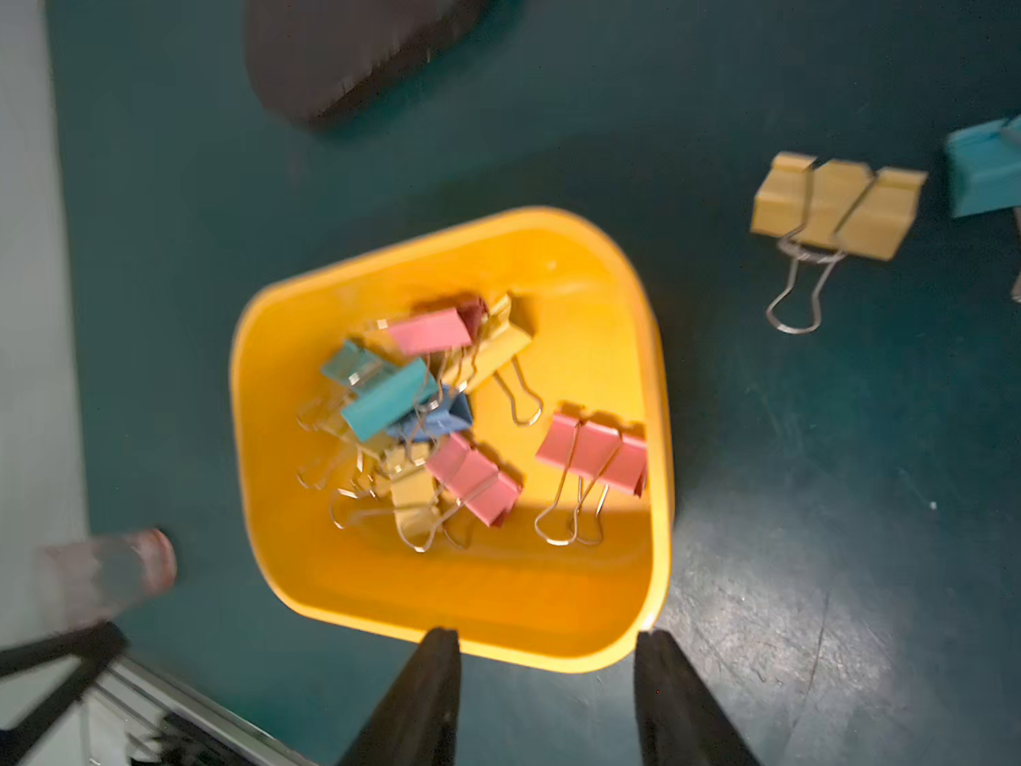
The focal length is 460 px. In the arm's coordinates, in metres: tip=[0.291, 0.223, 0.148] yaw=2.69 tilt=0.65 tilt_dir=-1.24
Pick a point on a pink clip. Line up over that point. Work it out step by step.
Pink clip: pixel (625, 473)
Where the gripper would land: (674, 509)
Gap right in the image ≈ -0.020 m
Gap up in the image ≈ 0.017 m
Image right, in the arm's axes = (cos(yaw), sin(yaw)) = (cos(2.69), sin(2.69)) = (-0.900, 0.436)
Image up, in the arm's axes = (-sin(yaw), cos(yaw)) = (-0.436, -0.900)
Move = gap right * image right + gap up * image up = -0.020 * (-0.900, 0.436) + 0.017 * (-0.436, -0.900) = (0.011, -0.024) m
Goal = tip + move = (0.291, 0.223) + (0.011, -0.024) = (0.302, 0.199) m
Length of the move = sqrt(0.011^2 + (-0.024)^2) = 0.026 m
Lined up already (within 0.02 m)? 0.026 >= 0.02, so no
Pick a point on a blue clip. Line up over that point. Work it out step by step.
Blue clip: pixel (448, 419)
Where the gripper would land: (674, 509)
Gap right in the image ≈ -0.123 m
Gap up in the image ≈ 0.037 m
Image right, in the arm's axes = (cos(yaw), sin(yaw)) = (cos(2.69), sin(2.69)) = (-0.900, 0.436)
Image up, in the arm's axes = (-sin(yaw), cos(yaw)) = (-0.436, -0.900)
Move = gap right * image right + gap up * image up = -0.123 * (-0.900, 0.436) + 0.037 * (-0.436, -0.900) = (0.095, -0.087) m
Goal = tip + move = (0.291, 0.223) + (0.095, -0.087) = (0.386, 0.136) m
Length of the move = sqrt(0.095^2 + (-0.087)^2) = 0.129 m
Lined up already (within 0.02 m)? 0.129 >= 0.02, so no
